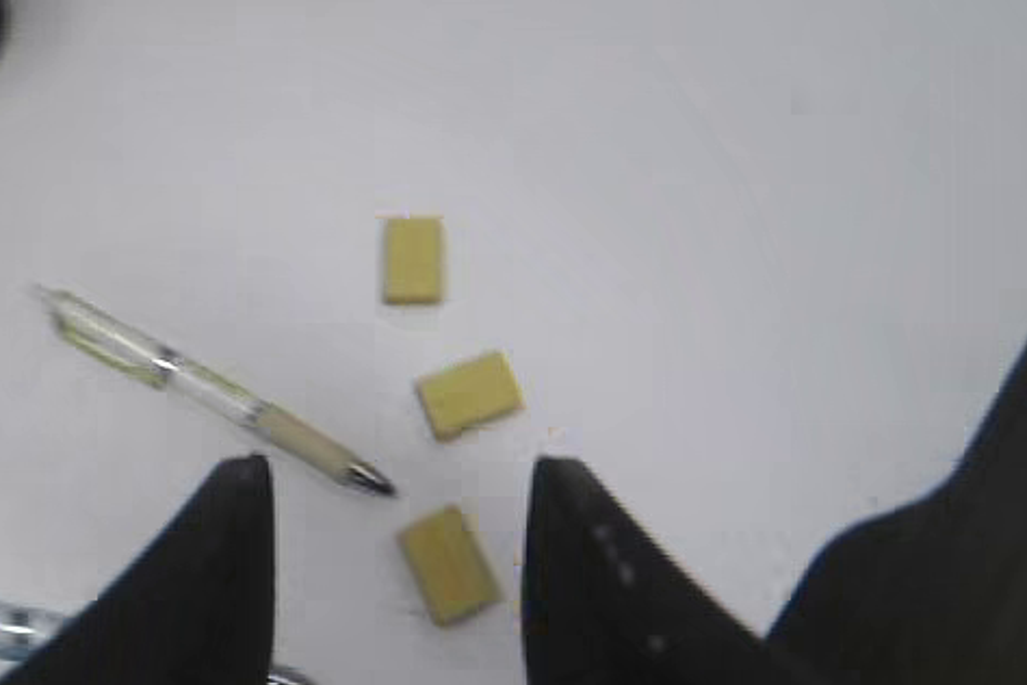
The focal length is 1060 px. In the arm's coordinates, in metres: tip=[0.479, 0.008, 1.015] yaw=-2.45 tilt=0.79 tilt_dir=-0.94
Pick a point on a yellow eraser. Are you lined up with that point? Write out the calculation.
Yellow eraser: pixel (440, 547)
Going straight down, the gripper lands at: (336, 666)
Offset right in the picture ≈ 0.034 m
Offset up in the picture ≈ 0.036 m
Picture right, in the arm's axes = (cos(yaw), sin(yaw)) = (cos(-2.45), sin(-2.45)) = (-0.770, -0.638)
Picture up, in the arm's axes = (-sin(yaw), cos(yaw)) = (0.638, -0.770)
Move = offset right * picture right + offset up * picture up = 0.034 * (-0.770, -0.638) + 0.036 * (0.638, -0.770) = (-0.003, -0.049) m
New position = tip + move = (0.479, 0.008) + (-0.003, -0.049) = (0.476, -0.041) m
Length of the move = sqrt((-0.003)^2 + (-0.049)^2) = 0.049 m
Lined up (within 0.02 m)? 0.049 >= 0.02, so no
